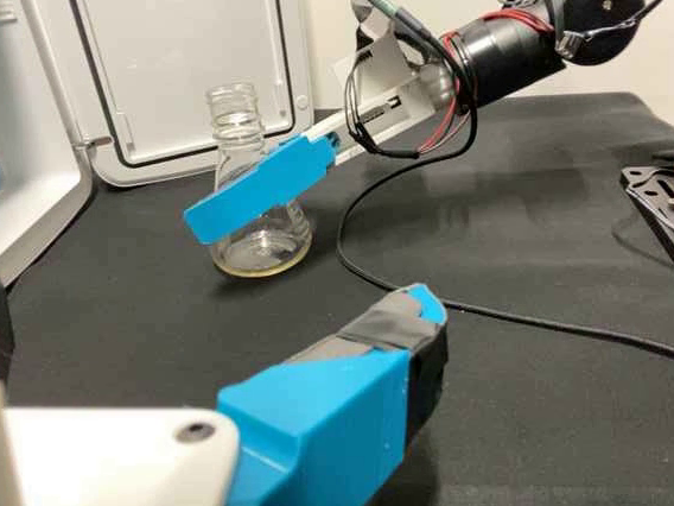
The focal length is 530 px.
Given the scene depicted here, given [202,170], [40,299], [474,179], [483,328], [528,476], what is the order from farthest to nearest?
[202,170], [474,179], [40,299], [483,328], [528,476]

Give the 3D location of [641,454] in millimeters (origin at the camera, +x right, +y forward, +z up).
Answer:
(131, 231, -86)

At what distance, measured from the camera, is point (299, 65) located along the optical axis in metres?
0.629

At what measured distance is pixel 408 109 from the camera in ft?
1.195

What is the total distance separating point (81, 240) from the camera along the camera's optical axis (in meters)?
0.484

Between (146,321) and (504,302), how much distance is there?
9.26 inches

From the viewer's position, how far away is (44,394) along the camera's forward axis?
305 mm

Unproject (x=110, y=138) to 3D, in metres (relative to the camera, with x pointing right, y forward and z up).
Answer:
(-0.234, 0.557, 0.119)

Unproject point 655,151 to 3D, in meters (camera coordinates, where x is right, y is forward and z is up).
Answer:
(0.312, 0.522, 0.099)

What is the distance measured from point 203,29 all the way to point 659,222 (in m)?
0.466

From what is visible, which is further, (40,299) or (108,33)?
(108,33)

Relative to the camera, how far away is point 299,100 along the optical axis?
0.642 meters

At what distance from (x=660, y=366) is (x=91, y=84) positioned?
530 mm

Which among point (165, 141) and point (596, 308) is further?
point (165, 141)

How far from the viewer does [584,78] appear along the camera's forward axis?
717 millimetres

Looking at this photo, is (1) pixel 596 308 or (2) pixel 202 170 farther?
(2) pixel 202 170

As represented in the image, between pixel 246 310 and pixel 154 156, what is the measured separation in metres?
0.302

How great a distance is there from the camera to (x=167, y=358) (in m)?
0.322

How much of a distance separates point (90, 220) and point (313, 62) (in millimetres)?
372

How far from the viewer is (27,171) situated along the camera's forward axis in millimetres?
548

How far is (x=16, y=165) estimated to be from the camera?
1.787ft

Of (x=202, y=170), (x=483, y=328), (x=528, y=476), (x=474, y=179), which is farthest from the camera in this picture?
(x=202, y=170)

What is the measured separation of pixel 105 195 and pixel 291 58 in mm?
259
